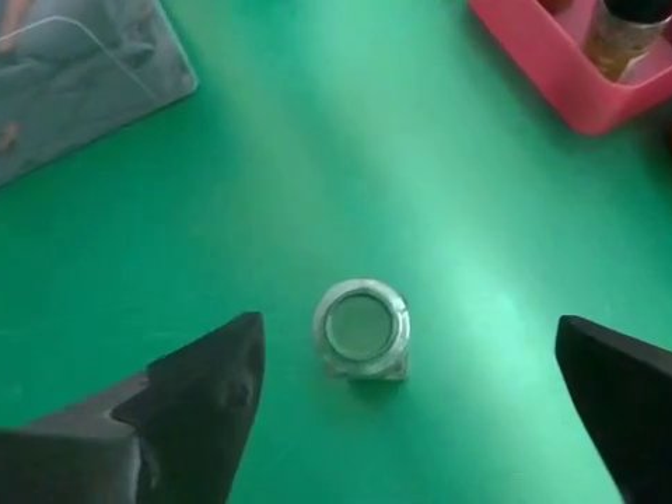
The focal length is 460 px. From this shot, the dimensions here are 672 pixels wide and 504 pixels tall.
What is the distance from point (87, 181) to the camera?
38.2cm

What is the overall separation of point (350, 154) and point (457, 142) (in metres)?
0.081

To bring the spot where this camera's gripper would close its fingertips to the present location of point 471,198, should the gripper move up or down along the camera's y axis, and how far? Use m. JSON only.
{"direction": "up", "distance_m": 0.058}

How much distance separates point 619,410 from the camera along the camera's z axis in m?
0.081

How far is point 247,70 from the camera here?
39.4cm

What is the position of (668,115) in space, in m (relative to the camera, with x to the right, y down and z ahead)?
(0.249, -0.102, 0.322)

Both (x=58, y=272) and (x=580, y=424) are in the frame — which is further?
(x=58, y=272)

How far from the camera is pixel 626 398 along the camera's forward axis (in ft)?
0.258

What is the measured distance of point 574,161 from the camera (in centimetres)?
32.2

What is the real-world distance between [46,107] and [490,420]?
14.82 inches

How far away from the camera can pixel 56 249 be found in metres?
0.366

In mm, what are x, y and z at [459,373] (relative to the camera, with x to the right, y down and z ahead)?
(80, 78, 288)

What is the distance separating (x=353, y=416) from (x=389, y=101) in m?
0.238

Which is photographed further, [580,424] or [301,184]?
[301,184]

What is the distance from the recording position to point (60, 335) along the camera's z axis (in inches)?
13.45

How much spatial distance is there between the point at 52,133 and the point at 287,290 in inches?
8.81

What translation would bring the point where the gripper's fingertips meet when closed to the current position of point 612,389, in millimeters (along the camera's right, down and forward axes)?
(33, 7, -25)

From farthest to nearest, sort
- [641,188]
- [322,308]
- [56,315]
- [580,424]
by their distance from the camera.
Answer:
[56,315] > [641,188] > [580,424] > [322,308]

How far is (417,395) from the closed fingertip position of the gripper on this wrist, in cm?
19.7

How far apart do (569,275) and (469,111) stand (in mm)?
145

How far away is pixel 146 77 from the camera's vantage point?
0.363 metres

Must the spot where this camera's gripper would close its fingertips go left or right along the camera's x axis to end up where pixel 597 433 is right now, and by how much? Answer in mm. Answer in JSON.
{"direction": "right", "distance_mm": 34}

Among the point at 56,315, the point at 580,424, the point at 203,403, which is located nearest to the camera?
the point at 203,403

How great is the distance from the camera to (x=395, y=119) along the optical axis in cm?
35.6

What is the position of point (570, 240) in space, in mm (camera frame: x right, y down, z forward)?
(162, -8, 304)

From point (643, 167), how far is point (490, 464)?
23.3cm
